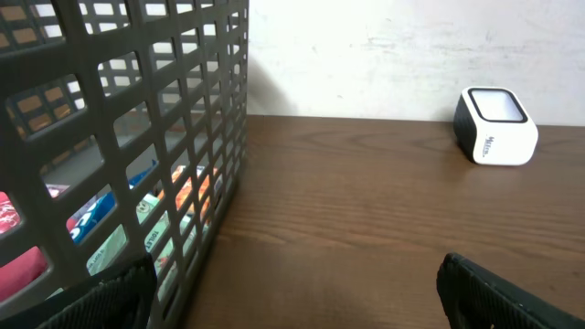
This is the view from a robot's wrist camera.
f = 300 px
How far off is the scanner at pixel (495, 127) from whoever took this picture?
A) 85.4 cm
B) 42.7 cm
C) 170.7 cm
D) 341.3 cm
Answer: B
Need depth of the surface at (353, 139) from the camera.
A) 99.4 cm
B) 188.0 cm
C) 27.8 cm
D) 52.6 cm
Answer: D
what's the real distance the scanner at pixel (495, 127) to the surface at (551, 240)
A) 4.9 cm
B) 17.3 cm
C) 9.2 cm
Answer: B
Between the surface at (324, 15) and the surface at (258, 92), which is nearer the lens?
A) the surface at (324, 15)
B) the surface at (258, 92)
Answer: A
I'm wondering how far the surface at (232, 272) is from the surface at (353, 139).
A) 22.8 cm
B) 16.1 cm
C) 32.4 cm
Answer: C
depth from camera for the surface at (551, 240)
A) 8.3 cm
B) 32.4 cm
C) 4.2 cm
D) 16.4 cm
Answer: B
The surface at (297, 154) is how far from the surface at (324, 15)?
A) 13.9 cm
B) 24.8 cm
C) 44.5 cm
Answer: B
